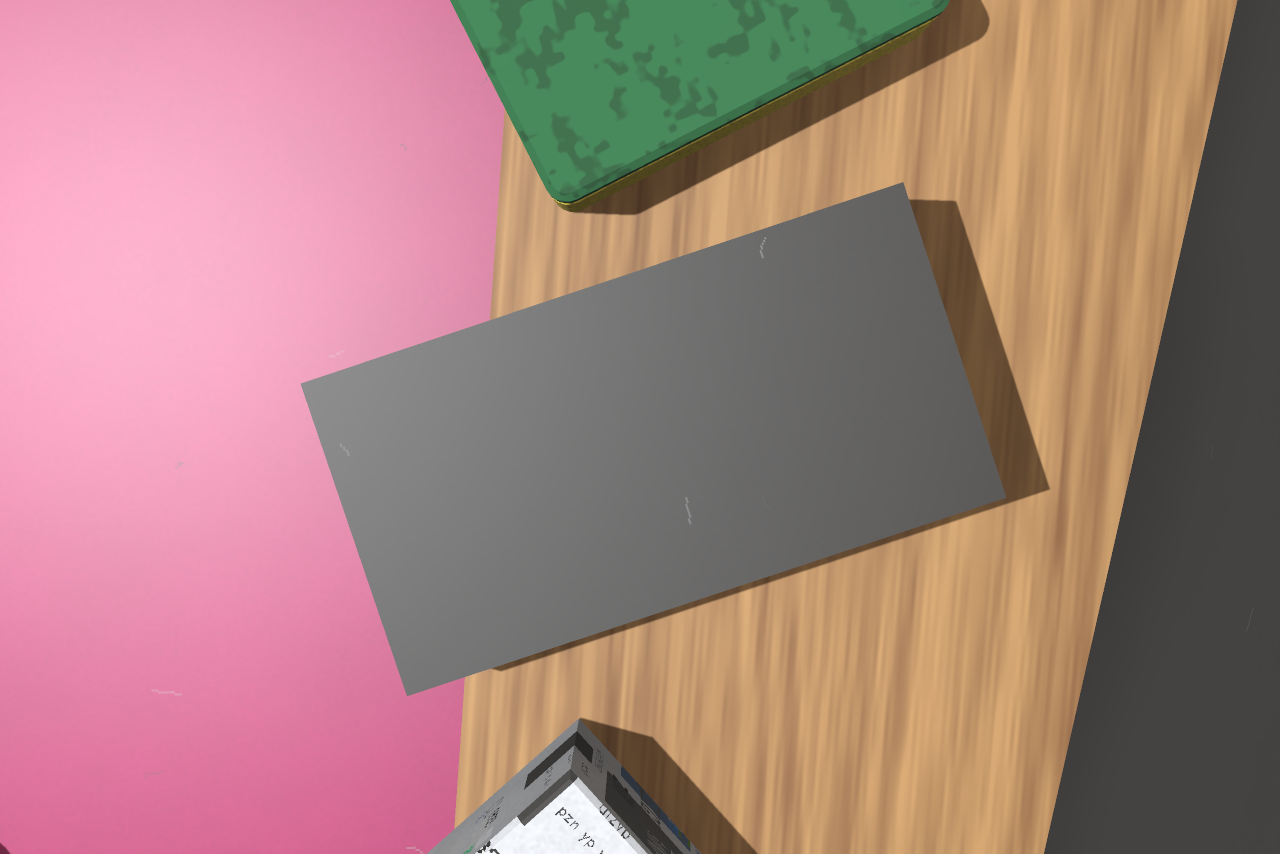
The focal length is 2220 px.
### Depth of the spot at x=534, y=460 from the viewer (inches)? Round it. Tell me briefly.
11 inches.

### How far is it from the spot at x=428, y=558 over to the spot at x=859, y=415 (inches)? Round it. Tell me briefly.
Just about 2 inches.

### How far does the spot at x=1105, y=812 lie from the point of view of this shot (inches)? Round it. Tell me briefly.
About 11 inches from the camera.

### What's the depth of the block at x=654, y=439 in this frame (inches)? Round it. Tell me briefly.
11 inches.

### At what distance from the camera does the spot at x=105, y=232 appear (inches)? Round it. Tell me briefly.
About 12 inches from the camera.

